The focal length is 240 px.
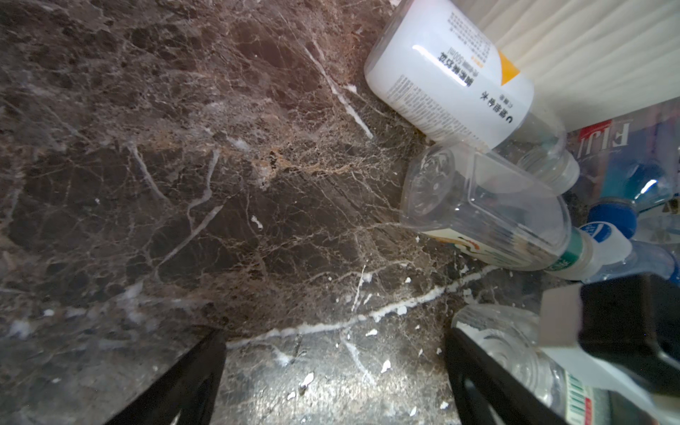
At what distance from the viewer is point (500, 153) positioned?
0.17m

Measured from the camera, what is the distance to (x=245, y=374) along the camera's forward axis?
0.14 meters

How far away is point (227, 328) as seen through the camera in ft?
0.46

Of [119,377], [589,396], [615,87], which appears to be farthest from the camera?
[615,87]

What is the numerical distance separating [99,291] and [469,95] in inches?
9.24

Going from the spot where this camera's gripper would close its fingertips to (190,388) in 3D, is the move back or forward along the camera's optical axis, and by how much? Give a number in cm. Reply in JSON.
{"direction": "back", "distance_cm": 2.3}

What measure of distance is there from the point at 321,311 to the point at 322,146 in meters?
0.11

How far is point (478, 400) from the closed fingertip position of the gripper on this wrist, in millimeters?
53

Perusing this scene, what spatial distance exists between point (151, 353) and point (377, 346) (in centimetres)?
13.3

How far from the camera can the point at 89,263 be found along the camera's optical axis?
0.12 m

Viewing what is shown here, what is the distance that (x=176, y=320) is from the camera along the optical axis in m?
0.13

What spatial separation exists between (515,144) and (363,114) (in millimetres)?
111

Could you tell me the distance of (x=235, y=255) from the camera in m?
0.15

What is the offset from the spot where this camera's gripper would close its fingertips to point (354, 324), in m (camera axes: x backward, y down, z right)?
(-0.068, 0.025, 0.015)

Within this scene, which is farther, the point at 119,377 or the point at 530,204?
the point at 530,204

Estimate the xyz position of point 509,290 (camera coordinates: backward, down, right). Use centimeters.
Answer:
(-21.2, 7.1, 15.6)

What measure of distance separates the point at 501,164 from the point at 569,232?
0.235ft

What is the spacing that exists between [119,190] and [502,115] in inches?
9.35

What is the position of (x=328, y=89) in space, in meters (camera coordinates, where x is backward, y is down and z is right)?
(-0.189, -0.086, -0.004)

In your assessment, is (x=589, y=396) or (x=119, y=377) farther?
(x=589, y=396)

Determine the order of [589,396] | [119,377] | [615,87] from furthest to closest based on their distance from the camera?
[615,87], [589,396], [119,377]

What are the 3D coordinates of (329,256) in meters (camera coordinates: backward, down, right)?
(-0.165, 0.034, -0.002)

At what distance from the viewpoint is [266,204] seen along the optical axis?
15.8cm

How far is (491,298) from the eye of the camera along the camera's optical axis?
0.20 m

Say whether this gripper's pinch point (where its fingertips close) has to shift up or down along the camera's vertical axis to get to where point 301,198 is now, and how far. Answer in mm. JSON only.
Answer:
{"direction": "up", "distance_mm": 55}

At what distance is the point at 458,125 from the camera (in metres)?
0.17

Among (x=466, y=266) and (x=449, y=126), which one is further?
(x=466, y=266)
